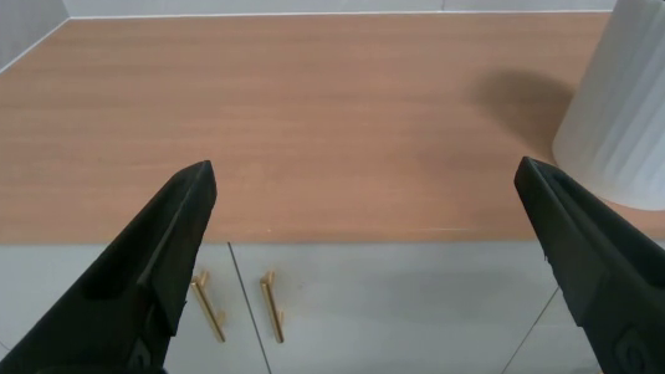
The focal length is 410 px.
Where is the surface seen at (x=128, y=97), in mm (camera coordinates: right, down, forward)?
(-308, -135, 615)

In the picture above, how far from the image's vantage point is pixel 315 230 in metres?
0.413

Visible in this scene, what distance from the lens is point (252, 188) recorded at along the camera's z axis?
18.16 inches

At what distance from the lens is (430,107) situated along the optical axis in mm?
583

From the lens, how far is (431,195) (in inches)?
17.69

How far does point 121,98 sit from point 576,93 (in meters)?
0.618

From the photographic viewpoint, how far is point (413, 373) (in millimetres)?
767

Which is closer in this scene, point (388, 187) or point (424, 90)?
point (388, 187)

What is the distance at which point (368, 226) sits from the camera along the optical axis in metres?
0.417

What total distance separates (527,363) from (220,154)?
2.186ft

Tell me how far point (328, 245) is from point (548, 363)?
58.4cm

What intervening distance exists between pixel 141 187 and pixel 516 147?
1.512ft

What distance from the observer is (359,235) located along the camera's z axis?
414mm

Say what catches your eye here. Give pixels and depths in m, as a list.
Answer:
- holder [655, 87]: 0.359 m

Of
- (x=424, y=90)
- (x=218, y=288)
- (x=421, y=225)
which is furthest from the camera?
(x=424, y=90)

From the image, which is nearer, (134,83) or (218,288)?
(218,288)

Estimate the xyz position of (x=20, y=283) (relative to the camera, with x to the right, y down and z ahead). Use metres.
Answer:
(-0.368, 0.115, 0.475)

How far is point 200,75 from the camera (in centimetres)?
66.0
